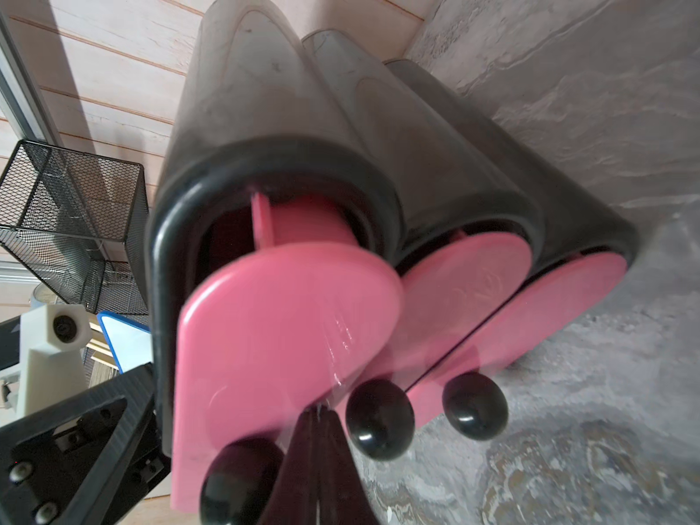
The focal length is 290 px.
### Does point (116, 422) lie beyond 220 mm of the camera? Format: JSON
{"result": false}

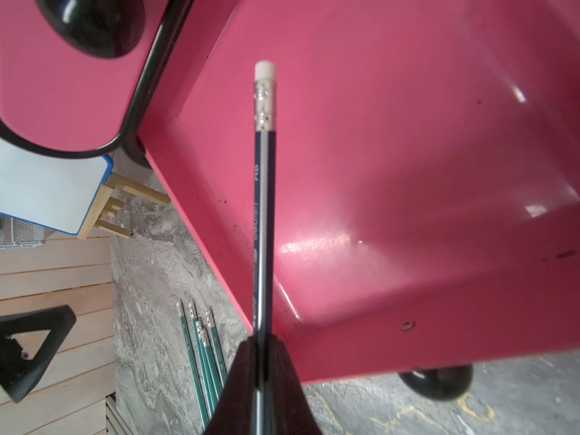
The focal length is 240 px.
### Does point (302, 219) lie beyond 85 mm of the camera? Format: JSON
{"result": true}

